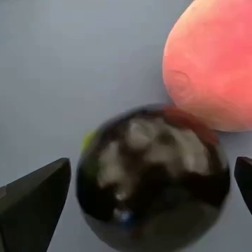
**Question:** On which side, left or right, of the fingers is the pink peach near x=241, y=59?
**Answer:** right

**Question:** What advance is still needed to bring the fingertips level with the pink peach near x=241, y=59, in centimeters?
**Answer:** 0.6 cm

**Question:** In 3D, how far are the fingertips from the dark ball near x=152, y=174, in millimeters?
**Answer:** 30 mm

